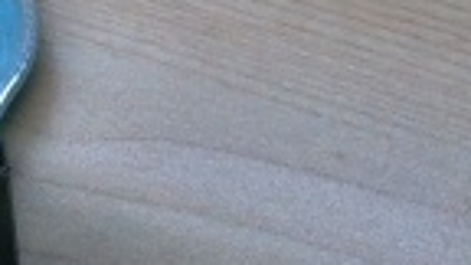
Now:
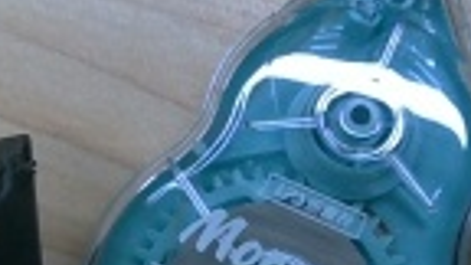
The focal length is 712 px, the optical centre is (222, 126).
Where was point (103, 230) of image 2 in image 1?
out of view
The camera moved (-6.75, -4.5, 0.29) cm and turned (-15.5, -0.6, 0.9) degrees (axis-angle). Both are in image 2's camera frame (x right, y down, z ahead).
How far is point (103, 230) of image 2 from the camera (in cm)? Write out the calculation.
In image 1: out of view, so can't triangulate
Depth ≈ 9.8 cm
